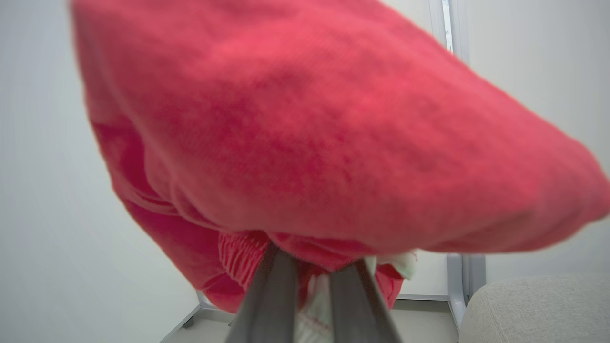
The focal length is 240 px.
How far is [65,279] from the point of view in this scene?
54.1 centimetres

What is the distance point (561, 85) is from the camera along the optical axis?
0.56 metres

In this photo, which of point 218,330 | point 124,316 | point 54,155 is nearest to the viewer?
point 54,155

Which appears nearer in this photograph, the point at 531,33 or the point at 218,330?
the point at 531,33

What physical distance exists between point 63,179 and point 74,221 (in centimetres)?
11.1

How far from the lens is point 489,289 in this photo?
426mm

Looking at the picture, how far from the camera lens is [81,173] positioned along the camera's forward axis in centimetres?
60.2

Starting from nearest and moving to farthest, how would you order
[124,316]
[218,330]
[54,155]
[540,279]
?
[540,279] < [54,155] < [124,316] < [218,330]

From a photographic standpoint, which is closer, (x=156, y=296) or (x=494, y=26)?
(x=494, y=26)

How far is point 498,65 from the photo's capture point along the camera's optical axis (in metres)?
0.59

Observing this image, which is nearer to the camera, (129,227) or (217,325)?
(129,227)

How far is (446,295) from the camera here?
740 millimetres

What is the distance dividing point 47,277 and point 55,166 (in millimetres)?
265

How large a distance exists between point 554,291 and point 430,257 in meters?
0.39

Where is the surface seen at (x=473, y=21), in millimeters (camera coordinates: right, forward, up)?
(450, 596, 398)

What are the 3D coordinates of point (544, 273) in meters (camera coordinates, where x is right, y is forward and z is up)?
(0.695, 0.637, -0.296)

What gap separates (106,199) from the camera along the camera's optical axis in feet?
2.15

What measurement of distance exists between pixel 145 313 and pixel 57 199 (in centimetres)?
42.9

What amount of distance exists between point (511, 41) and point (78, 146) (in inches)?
46.12

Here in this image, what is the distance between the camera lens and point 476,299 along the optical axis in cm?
43.6

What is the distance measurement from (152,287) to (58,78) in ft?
2.17

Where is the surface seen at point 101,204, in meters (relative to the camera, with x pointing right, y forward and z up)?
(-0.572, 0.641, -0.095)

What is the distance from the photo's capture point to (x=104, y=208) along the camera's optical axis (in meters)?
0.65
